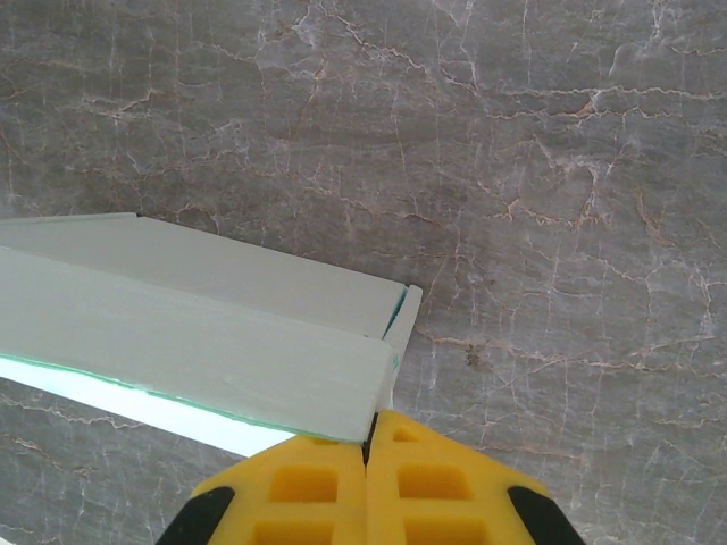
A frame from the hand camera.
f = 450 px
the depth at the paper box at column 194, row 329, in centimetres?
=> 11.0 cm
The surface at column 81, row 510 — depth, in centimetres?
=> 26.0 cm
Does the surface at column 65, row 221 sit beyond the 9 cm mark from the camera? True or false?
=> true
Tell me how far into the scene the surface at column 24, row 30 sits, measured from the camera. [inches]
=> 9.0 in
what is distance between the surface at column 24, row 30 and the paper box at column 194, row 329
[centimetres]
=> 22.6 cm
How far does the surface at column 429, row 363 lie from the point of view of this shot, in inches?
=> 8.6 in
